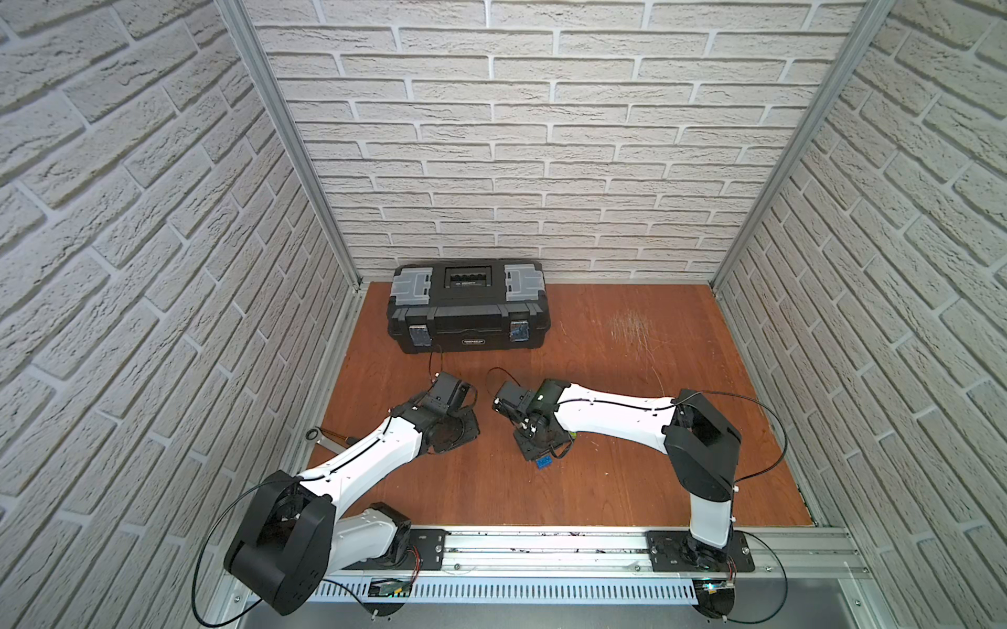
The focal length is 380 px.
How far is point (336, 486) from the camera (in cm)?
45.4
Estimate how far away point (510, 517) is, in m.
0.799
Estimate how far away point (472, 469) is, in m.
0.860
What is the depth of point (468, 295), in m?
0.961
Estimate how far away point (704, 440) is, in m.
0.515
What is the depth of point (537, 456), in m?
0.757
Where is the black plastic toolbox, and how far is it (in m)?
(452, 306), 0.934 m
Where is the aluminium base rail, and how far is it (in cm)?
(469, 552), 76.8 cm
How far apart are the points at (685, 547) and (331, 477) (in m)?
0.674
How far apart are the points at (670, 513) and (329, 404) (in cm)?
84.2
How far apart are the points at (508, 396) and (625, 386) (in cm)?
43.7
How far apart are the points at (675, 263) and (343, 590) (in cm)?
119.3
